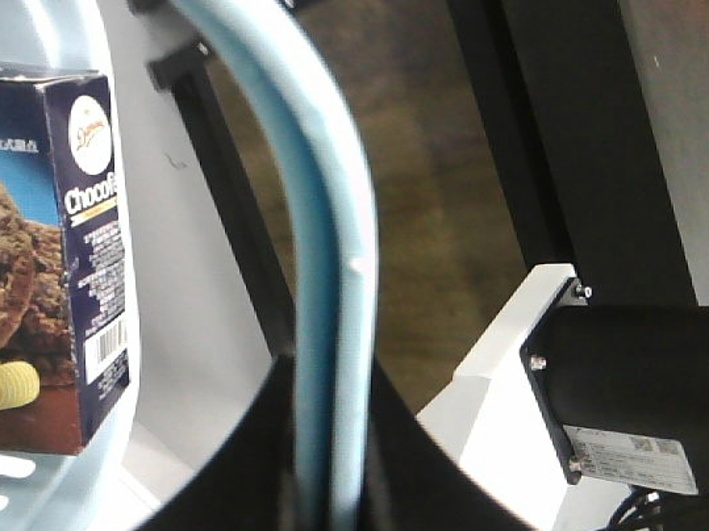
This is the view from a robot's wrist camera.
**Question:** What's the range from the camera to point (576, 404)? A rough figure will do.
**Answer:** 33 cm

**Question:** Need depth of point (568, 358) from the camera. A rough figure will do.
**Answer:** 33 cm

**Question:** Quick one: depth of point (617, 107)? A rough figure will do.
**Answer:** 66 cm

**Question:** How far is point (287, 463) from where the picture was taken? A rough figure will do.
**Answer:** 9 cm

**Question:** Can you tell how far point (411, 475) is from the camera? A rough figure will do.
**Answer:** 9 cm

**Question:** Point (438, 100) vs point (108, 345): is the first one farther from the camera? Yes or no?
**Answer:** Yes

